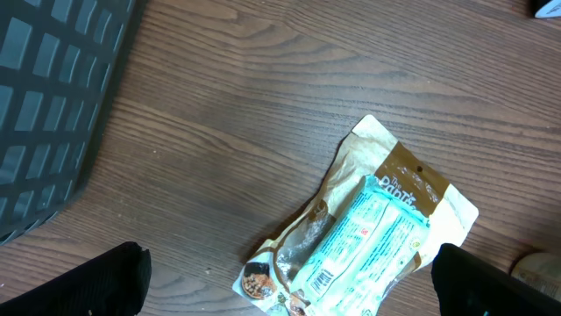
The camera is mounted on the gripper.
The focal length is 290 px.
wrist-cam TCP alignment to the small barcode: right: 37 mm / down: 139 mm
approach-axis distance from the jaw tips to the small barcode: 110 mm
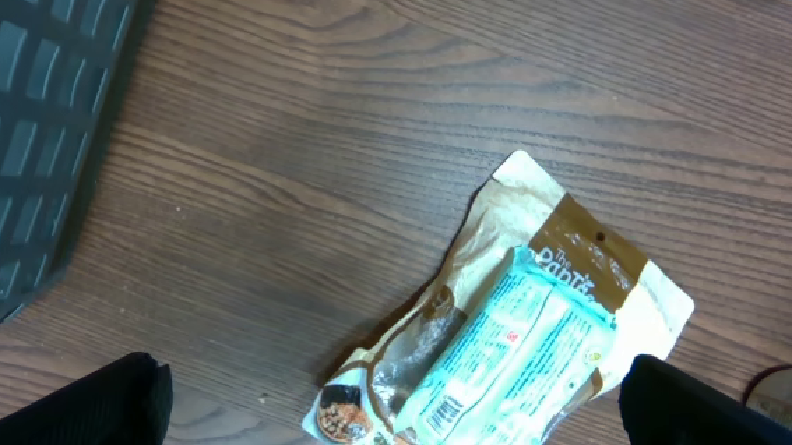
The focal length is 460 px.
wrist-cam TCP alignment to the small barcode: right: 37 mm / down: 139 mm
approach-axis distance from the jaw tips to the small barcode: 110 mm
